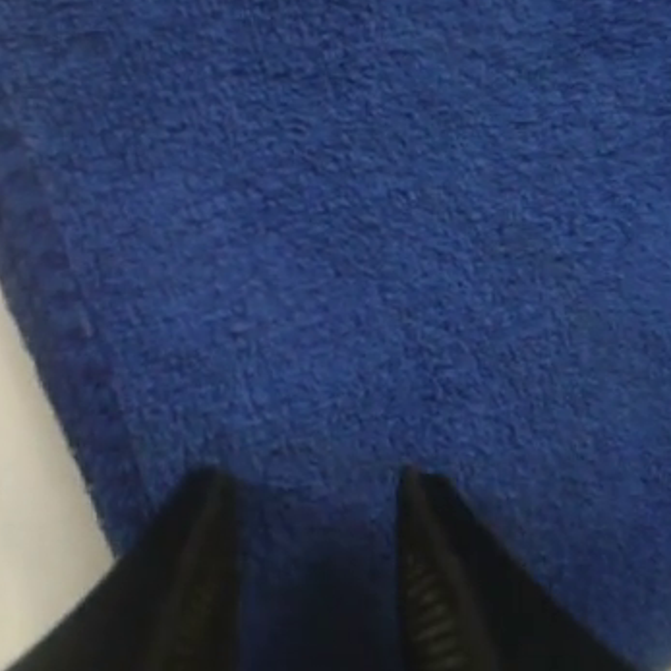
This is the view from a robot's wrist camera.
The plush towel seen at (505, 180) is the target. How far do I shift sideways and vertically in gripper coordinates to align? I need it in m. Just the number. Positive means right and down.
(0.025, -0.042)
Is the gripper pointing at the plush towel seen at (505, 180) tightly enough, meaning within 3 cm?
no
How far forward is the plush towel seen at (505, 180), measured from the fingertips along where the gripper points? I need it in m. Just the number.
0.020
